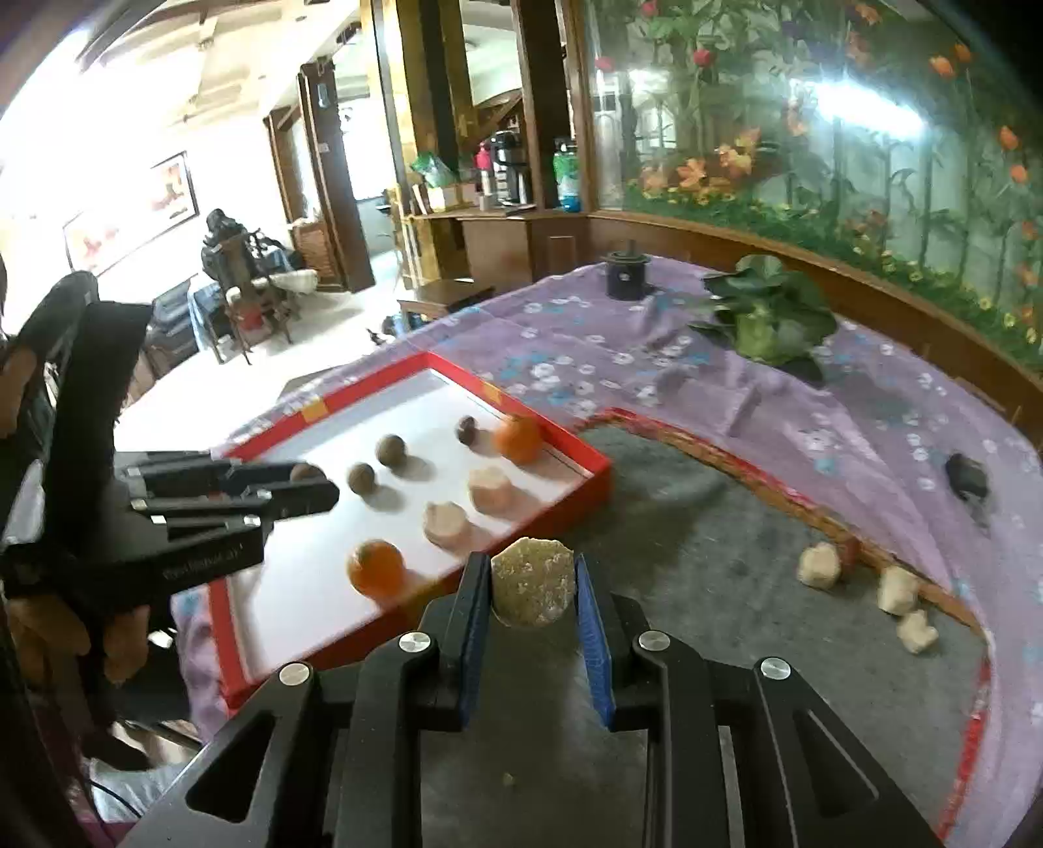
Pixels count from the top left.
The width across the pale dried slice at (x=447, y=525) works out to 28 millimeters.
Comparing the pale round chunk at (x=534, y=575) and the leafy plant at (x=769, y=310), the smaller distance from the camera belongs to the pale round chunk.
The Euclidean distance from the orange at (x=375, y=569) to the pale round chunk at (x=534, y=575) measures 125 millimeters.
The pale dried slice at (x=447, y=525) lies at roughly 232 millimeters from the camera.
